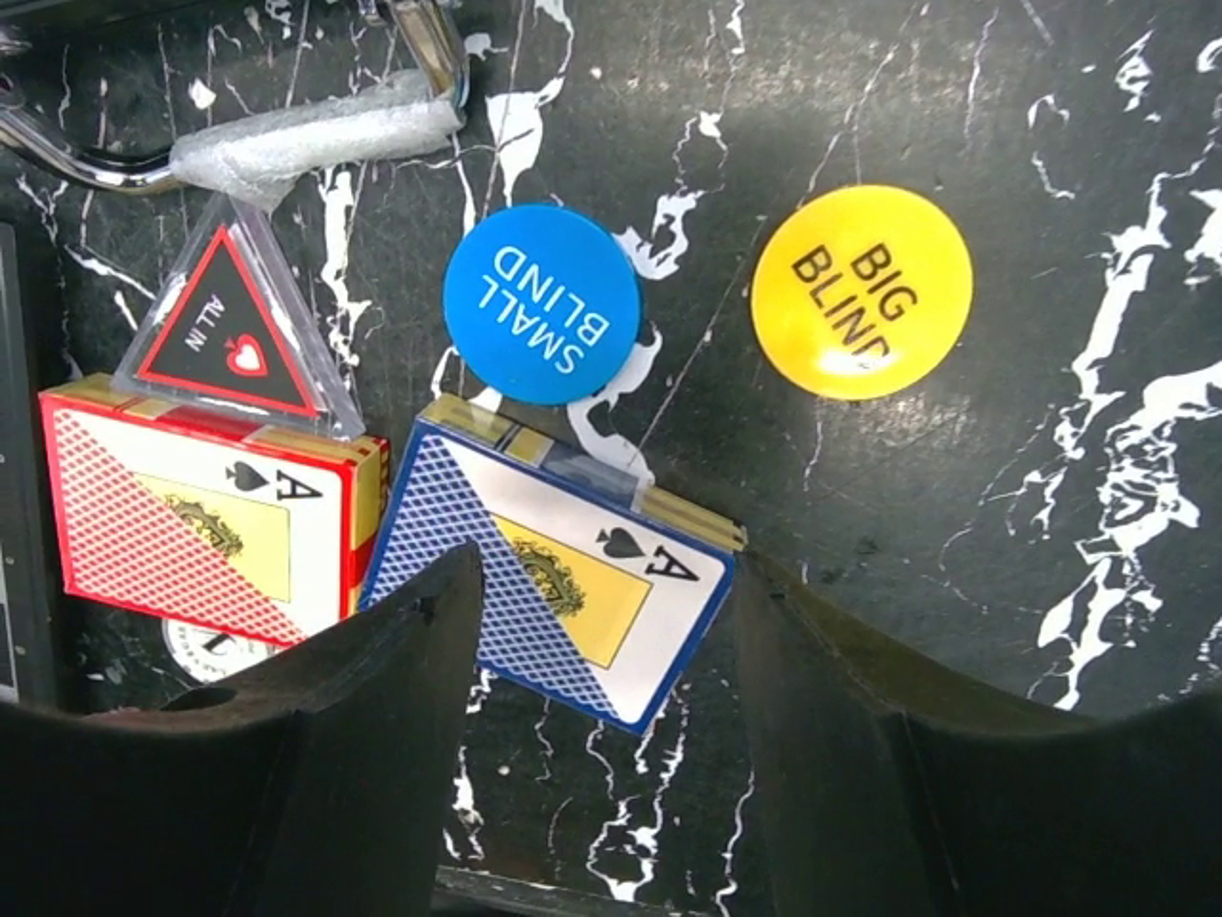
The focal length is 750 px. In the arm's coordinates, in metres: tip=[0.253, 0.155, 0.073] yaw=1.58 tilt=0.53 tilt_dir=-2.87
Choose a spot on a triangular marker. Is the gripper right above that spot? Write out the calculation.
Triangular marker: at (226, 342)
Going straight down, the gripper lands at: (640, 462)
Offset right in the picture ~ -0.111 m
Offset up in the picture ~ 0.032 m
Picture right, in the arm's axes = (cos(yaw), sin(yaw)) = (cos(1.58), sin(1.58)) = (-0.009, 1.000)
Picture up, in the arm's axes = (-sin(yaw), cos(yaw)) = (-1.000, -0.009)
Move = offset right * picture right + offset up * picture up = -0.111 * (-0.009, 1.000) + 0.032 * (-1.000, -0.009) = (-0.031, -0.111) m
Target = tip + move = (0.253, 0.155) + (-0.031, -0.111) = (0.222, 0.044) m
Distance to move = sqrt((-0.031)**2 + (-0.111)**2) = 0.115 m
Lined up (within 0.02 m)? 0.115 >= 0.02, so no
